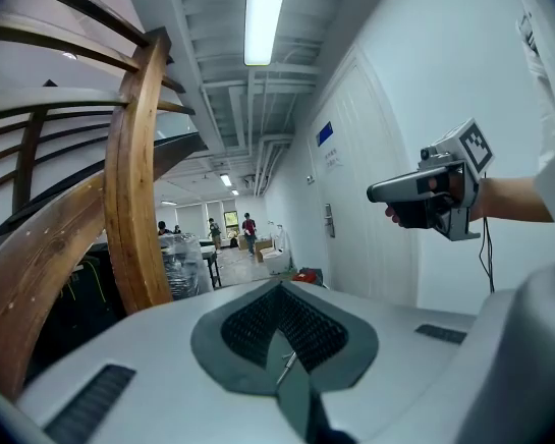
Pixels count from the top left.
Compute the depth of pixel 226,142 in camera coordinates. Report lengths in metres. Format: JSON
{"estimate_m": 2.41}
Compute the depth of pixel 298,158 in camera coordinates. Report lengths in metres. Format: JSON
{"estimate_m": 2.09}
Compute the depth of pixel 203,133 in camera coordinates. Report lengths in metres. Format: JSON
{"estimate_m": 1.78}
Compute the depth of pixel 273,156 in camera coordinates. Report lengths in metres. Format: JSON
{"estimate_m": 2.91}
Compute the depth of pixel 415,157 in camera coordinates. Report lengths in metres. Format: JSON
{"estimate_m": 0.54}
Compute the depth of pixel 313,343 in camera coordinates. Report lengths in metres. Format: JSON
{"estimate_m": 0.07}
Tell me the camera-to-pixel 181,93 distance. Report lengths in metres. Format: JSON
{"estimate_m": 0.98}
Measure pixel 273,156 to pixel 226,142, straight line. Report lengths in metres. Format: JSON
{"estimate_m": 0.96}
